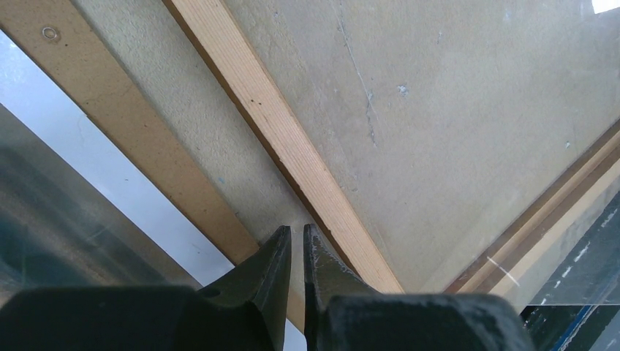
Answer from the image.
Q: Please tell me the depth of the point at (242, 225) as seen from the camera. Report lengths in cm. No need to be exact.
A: Looks like 15 cm.
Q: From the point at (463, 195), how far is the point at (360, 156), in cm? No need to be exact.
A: I'd say 9 cm.
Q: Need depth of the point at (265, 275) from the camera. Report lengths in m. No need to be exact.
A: Maybe 0.09 m.
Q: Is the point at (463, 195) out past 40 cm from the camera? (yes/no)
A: No
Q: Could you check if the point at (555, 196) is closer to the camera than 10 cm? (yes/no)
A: No
